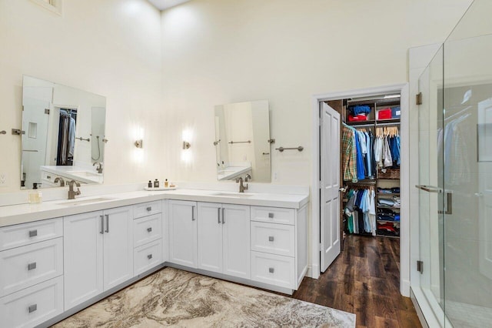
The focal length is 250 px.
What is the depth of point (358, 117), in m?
5.12
